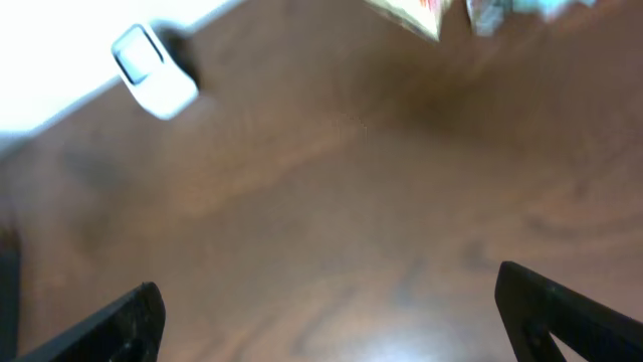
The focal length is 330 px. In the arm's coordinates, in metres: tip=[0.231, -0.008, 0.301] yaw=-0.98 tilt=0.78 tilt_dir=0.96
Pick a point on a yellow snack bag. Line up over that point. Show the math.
Yellow snack bag: pixel (418, 14)
Where the gripper would land: (407, 282)
Offset right in the image ≈ 0.039 m
Offset up in the image ≈ 0.316 m
Image right, in the arm's axes = (cos(yaw), sin(yaw)) = (cos(-0.98), sin(-0.98)) = (0.557, -0.830)
Image up, in the arm's axes = (-sin(yaw), cos(yaw)) = (0.830, 0.557)
Move = offset right · image right + offset up · image up = 0.039 · (0.557, -0.830) + 0.316 · (0.830, 0.557) = (0.284, 0.144) m
New position = tip + move = (0.231, -0.008) + (0.284, 0.144) = (0.515, 0.136) m
Distance to move = √(0.284² + 0.144²) = 0.318 m
Lined up before the move (within 0.02 m)? 0.318 ≥ 0.02, so no
